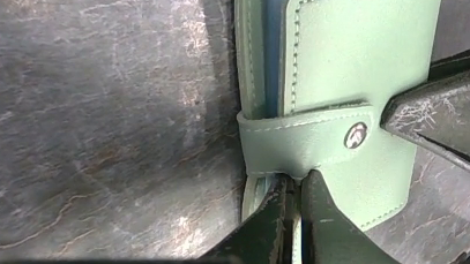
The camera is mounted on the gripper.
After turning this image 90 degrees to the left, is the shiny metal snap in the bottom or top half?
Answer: Top
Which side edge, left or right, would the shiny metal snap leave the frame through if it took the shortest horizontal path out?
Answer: Right
